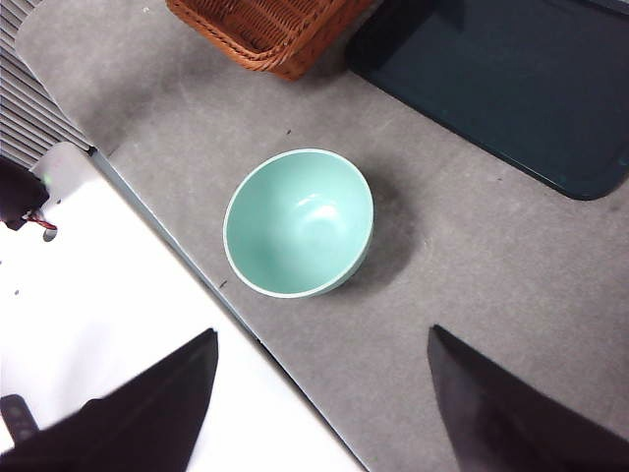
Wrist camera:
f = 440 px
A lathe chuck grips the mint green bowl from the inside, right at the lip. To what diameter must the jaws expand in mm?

112 mm

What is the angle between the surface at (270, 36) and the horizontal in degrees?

1 degree

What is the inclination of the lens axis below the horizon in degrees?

63 degrees

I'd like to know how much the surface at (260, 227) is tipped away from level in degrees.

62 degrees

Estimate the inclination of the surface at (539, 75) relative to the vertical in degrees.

89 degrees

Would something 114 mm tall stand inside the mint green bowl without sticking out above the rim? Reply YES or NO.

NO

